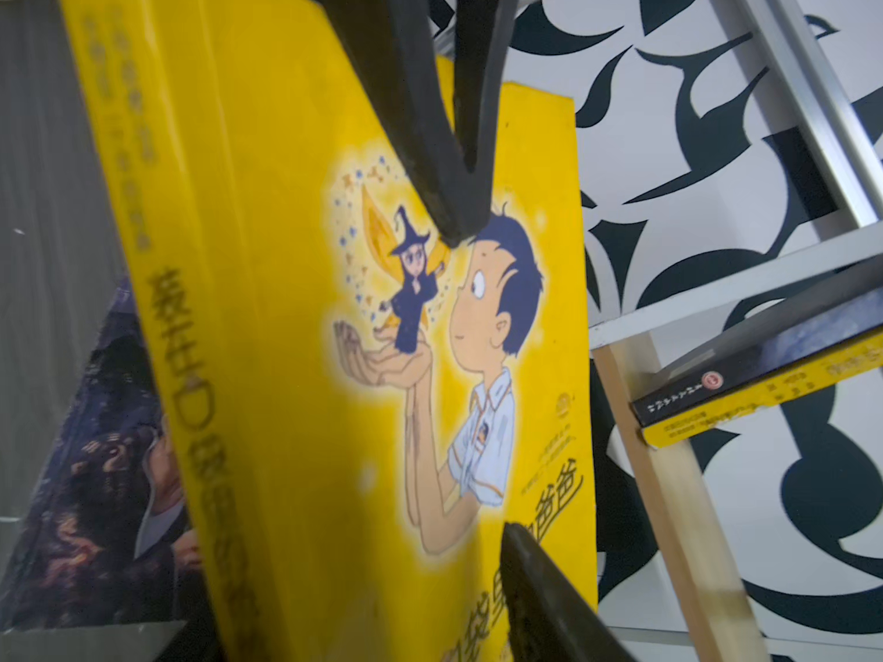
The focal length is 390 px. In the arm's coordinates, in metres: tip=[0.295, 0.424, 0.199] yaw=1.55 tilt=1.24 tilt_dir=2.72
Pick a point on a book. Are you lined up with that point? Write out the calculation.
Book: at (848, 317)
Where the gripper would land, going straight down: (136, 569)
Gap right in the image ≈ 0.153 m
Gap up in the image ≈ 0.085 m
Image right, in the arm's axes = (cos(yaw), sin(yaw)) = (cos(1.55), sin(1.55)) = (0.021, 1.000)
Image up, in the arm's axes = (-sin(yaw), cos(yaw)) = (-1.000, 0.021)
Move = gap right × image right + gap up × image up = 0.153 × (0.021, 1.000) + 0.085 × (-1.000, 0.021) = (-0.082, 0.155) m
Goal = tip + move = (0.295, 0.424) + (-0.082, 0.155) = (0.213, 0.579) m
Length of the move = √((-0.082)² + 0.155²) = 0.175 m
Lined up (within 0.02 m)? 0.175 ≥ 0.02, so no
